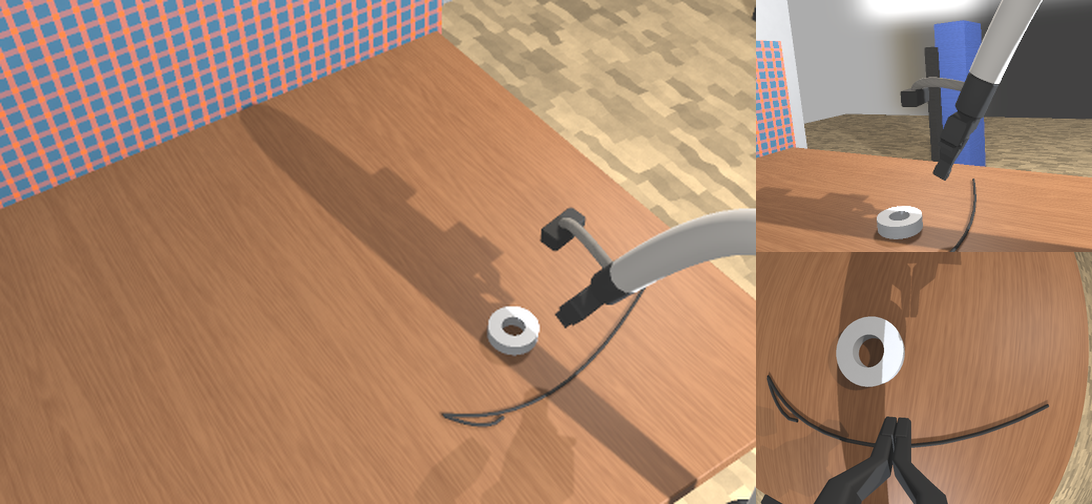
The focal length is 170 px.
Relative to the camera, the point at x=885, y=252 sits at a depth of 0.173 m.
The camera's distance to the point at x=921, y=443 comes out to 0.179 m.
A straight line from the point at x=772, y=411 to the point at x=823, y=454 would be 0.098 m long.
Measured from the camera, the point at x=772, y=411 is 0.173 m away.
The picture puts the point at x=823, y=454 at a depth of 0.178 m.
